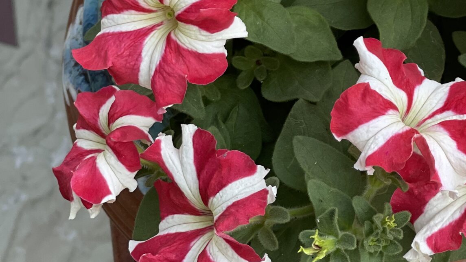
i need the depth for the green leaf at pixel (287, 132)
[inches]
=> 29.8
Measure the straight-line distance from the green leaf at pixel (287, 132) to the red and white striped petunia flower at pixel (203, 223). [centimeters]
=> 6.5
